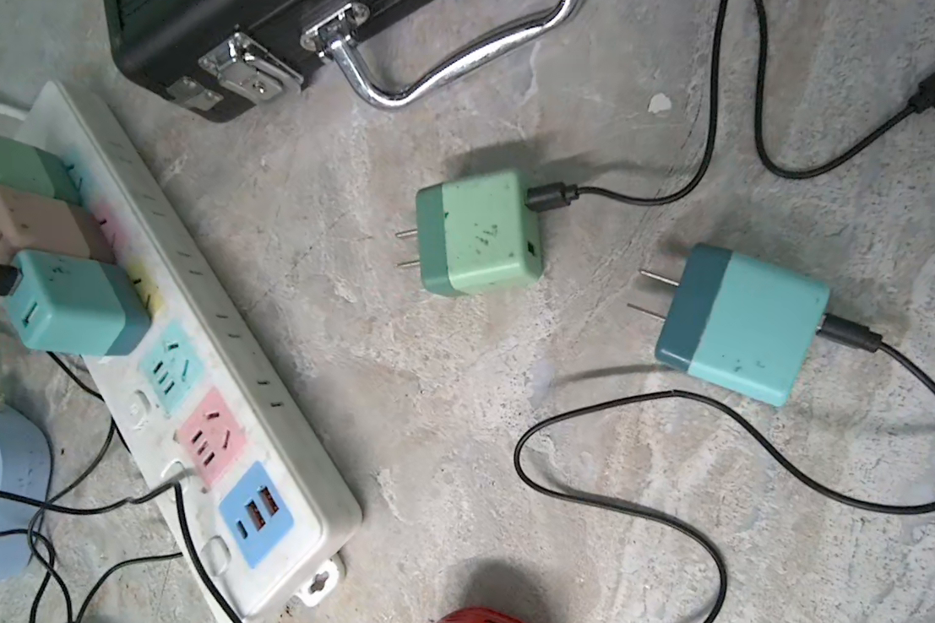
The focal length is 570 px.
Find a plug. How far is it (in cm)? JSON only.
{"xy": [744, 311], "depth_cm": 18.9}
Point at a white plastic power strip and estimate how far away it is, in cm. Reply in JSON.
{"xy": [198, 398], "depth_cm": 27.4}
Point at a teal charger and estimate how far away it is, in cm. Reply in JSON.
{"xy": [74, 306], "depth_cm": 25.4}
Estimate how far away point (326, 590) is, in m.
0.272
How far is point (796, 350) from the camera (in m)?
0.185
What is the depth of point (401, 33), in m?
0.275
